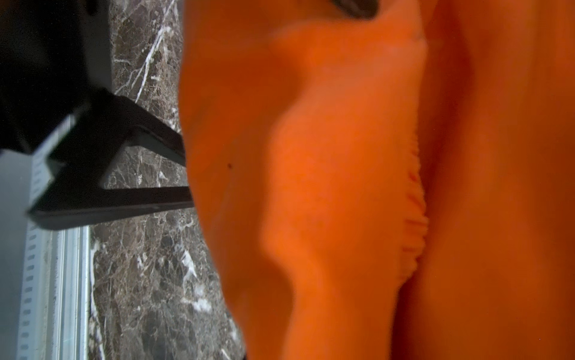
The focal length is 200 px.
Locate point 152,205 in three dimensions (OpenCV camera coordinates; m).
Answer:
(-0.058, 0.010, 0.087)

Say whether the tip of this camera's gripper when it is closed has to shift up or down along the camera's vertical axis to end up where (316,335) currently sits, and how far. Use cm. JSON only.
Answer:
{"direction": "up", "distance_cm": 2.0}

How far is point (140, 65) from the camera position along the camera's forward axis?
211 millimetres

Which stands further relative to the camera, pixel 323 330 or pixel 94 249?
pixel 94 249

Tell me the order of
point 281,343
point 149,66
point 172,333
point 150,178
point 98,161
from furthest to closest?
point 149,66
point 150,178
point 172,333
point 98,161
point 281,343

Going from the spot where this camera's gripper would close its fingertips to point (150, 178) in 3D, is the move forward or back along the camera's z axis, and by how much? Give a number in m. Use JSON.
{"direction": "forward", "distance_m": 0.087}

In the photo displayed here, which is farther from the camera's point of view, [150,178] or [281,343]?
[150,178]

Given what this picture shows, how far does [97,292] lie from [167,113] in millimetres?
172

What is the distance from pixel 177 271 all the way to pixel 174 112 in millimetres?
127

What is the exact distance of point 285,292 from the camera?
0.146 ft

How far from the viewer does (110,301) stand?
0.18 metres

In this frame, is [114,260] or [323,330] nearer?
[323,330]

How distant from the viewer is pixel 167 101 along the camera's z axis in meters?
0.19

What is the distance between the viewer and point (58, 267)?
22.2 centimetres

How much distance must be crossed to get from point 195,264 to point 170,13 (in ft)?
0.74

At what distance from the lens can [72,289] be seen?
207 millimetres

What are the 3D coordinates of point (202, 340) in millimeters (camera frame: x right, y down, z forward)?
(-58, 103, 139)

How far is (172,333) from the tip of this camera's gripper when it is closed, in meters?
0.12

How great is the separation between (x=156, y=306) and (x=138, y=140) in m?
0.13

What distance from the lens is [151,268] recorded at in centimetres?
16.8

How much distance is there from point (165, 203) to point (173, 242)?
0.09m

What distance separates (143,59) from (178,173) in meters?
0.13

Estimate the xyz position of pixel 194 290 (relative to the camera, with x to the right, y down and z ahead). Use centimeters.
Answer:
(-6.7, 7.5, 14.8)

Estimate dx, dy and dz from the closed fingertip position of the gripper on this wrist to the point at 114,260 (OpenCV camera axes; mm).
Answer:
(-160, 19, 92)

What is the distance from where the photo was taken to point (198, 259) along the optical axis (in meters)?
0.15

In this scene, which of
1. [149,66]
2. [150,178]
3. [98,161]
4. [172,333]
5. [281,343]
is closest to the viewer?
[281,343]

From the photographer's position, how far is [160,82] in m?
0.19
